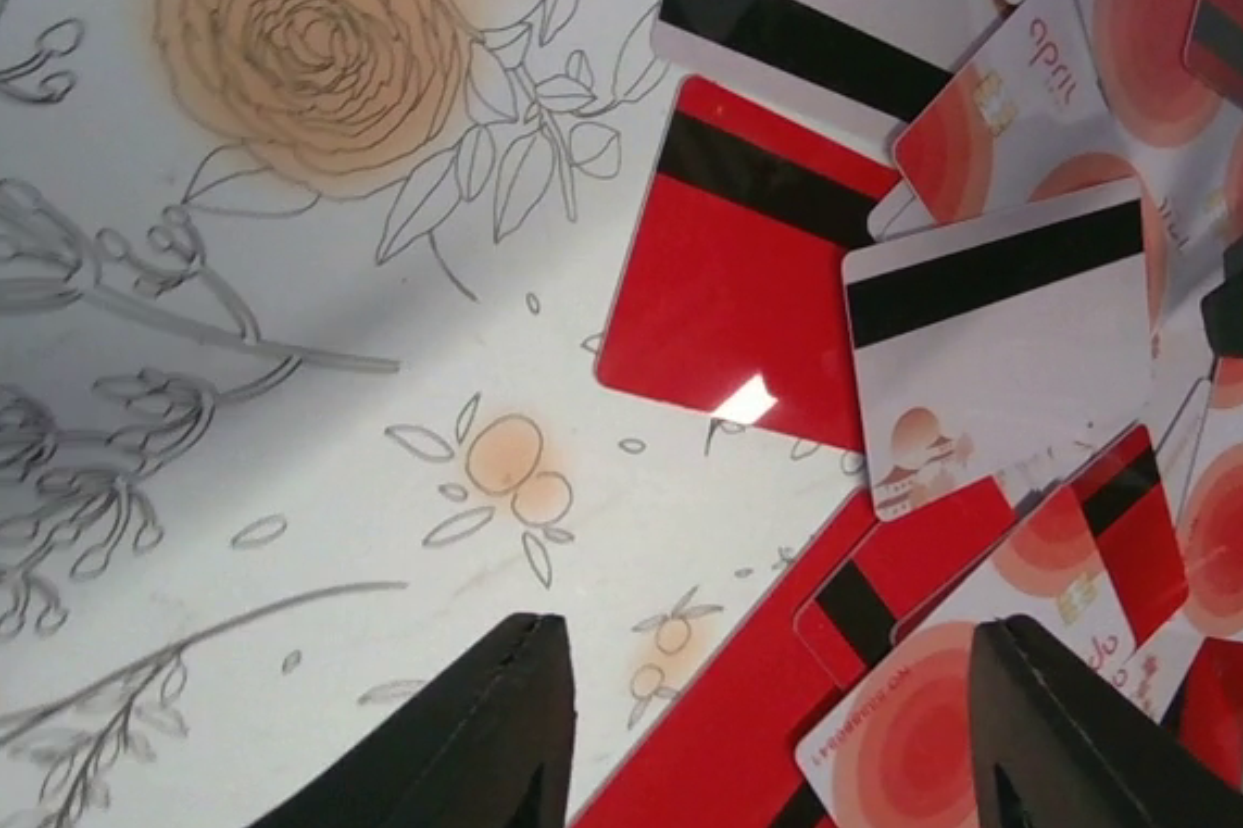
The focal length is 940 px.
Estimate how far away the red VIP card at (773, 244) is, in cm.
16.6
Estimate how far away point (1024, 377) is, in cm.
20.3
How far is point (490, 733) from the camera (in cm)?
7.4
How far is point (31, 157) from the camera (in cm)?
11.1
